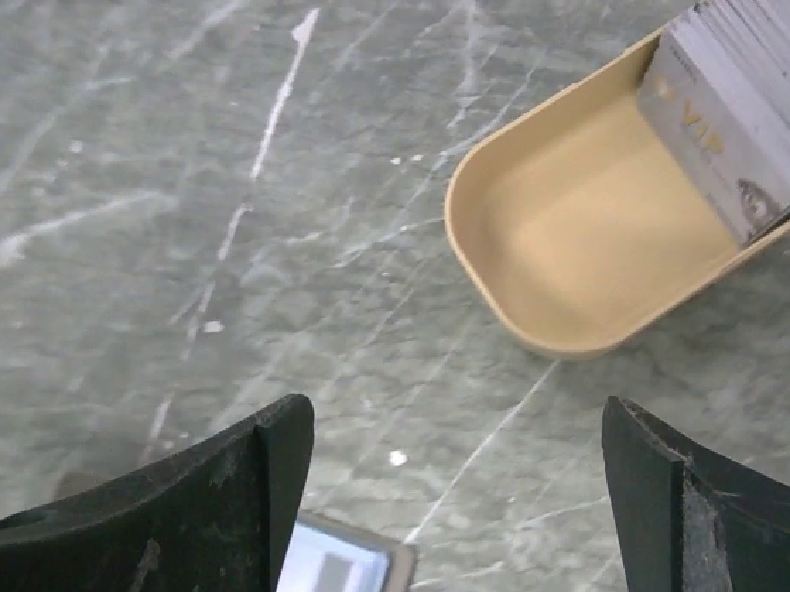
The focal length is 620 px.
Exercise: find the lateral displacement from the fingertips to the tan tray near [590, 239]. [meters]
Looks like 0.057m to the right.
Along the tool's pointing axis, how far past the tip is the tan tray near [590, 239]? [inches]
Still 5.5in.
